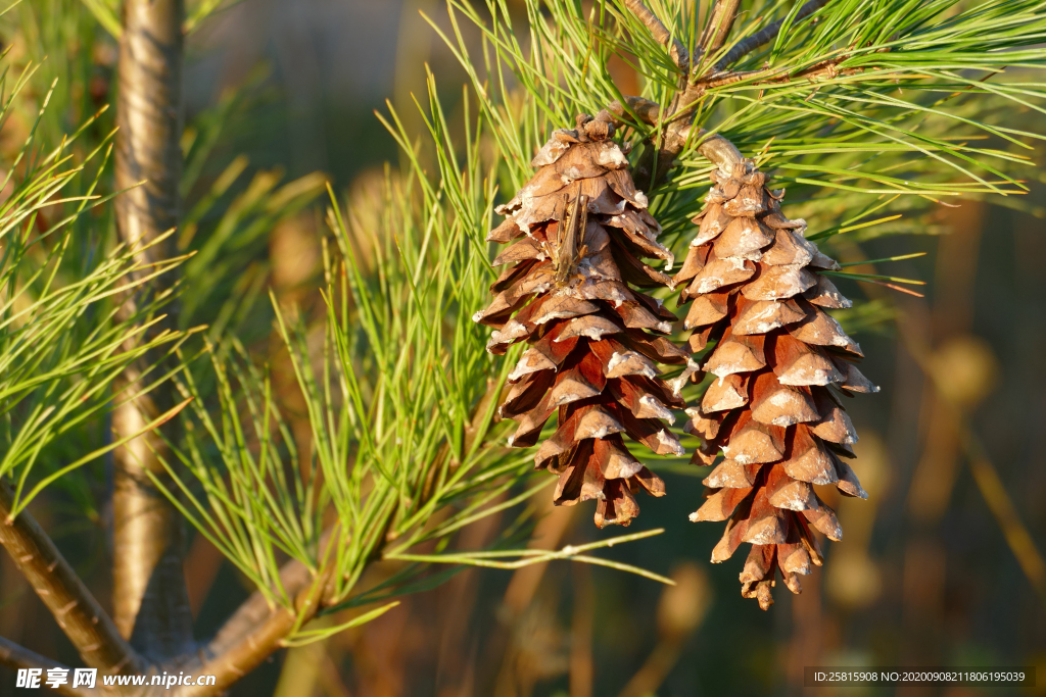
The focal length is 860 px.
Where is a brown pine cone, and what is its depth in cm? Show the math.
Pixel: (769, 380)
Edges: (747, 160), (791, 590)
Span in the image = sqrt((791 - 747)^2 + (590 - 160)^2) = 432 px
Real span: about 13.0 cm
Distance from the camera = focal length * real span / span in the image = 860 * 13.0 / 432 = 25.9 cm
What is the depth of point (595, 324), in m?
0.250
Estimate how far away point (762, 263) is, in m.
0.258
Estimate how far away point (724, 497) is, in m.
0.270
